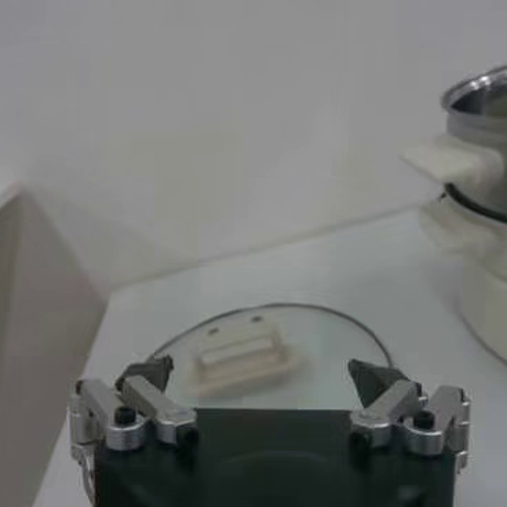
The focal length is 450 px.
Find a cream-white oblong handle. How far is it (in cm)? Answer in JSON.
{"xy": [449, 159], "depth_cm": 33.4}
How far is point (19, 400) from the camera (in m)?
0.84
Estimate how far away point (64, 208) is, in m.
0.69
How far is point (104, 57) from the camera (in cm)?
60.6
